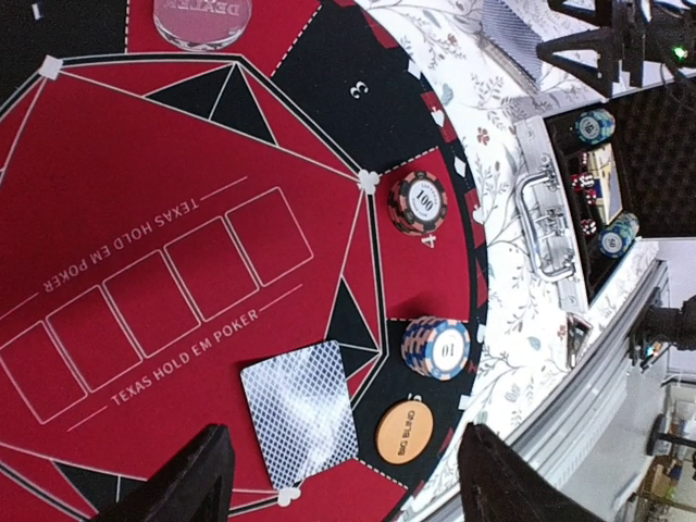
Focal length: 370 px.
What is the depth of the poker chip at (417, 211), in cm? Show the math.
Real span ≈ 4.1 cm
Endpoints: (417, 171), (417, 234)
Span in the image = 234 − 171 = 63 px
Distance from the camera = focal length × real span / span in the image = 370 × 4.1 / 63 = 24.1 cm
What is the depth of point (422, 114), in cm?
25.7
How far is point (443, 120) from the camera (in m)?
0.267
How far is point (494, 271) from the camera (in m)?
0.293
